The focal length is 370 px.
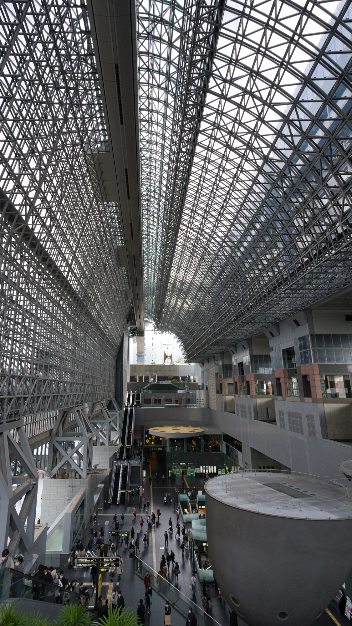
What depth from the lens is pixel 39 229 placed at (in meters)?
22.2

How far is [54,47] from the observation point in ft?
50.2

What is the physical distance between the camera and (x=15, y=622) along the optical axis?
8.83 m

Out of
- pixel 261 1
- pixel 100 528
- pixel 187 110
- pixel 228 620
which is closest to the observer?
pixel 261 1

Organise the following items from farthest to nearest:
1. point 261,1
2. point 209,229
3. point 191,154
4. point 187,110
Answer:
1. point 209,229
2. point 191,154
3. point 187,110
4. point 261,1

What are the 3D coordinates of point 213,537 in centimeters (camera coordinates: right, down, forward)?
(176, 1050, 1730)

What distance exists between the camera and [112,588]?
2133cm

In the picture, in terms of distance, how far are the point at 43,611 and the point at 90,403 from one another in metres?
40.9

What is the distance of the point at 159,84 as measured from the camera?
25938 mm

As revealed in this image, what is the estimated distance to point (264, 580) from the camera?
49.4 ft

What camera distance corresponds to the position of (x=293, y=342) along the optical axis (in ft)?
129

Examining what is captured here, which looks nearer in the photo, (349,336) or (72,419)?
(349,336)

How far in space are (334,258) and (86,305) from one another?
2421 cm

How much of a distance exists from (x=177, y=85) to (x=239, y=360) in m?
47.2

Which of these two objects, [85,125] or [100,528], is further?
[100,528]

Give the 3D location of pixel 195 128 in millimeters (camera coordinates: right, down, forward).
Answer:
(1373, -12851, 25766)

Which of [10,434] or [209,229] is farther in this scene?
[209,229]

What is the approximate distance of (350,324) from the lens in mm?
35219

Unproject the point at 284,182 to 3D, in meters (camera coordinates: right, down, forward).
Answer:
(7.06, -8.47, 24.03)

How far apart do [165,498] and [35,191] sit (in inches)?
1502

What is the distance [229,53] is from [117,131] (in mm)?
7574

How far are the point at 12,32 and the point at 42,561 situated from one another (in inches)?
1066

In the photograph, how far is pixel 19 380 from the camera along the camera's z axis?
19.8 m
